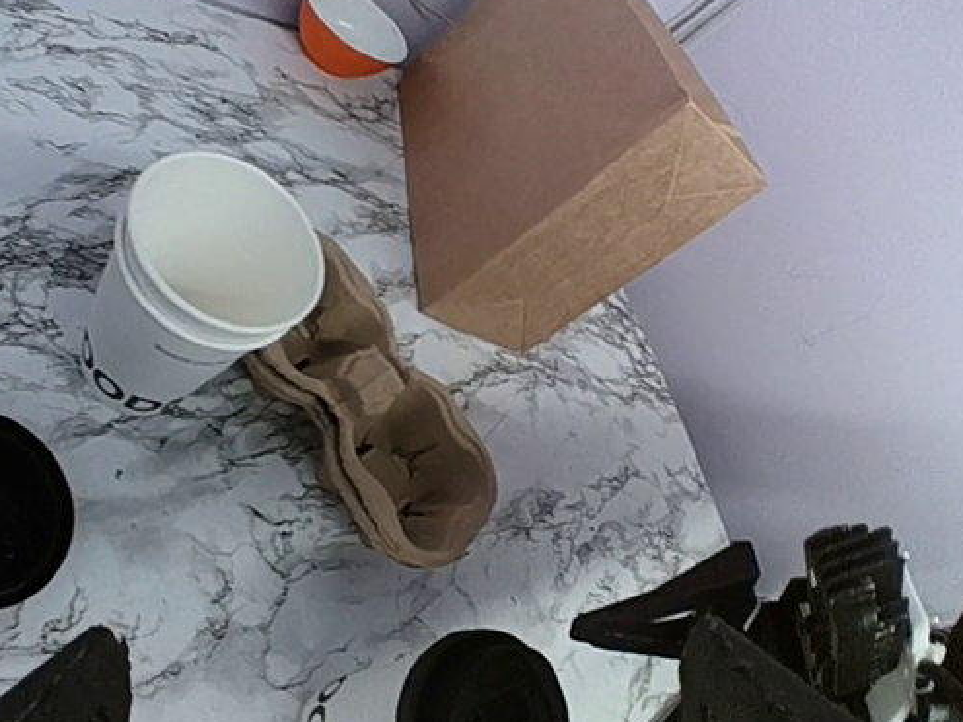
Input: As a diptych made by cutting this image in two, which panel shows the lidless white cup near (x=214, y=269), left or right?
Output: Left.
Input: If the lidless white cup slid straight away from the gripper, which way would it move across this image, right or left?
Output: Left.
